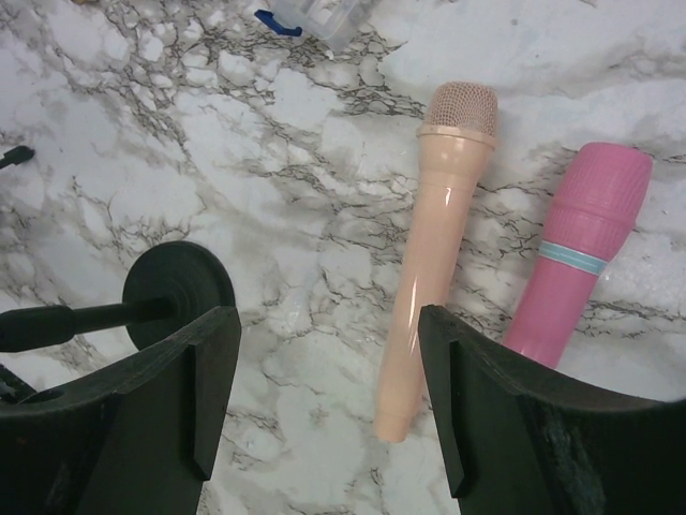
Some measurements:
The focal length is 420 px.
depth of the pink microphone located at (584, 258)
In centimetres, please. 22.8 centimetres
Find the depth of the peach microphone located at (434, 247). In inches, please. 10.0 inches
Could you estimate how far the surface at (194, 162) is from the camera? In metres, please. 0.359 metres
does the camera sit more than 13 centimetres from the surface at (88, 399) no
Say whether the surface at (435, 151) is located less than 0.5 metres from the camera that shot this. yes
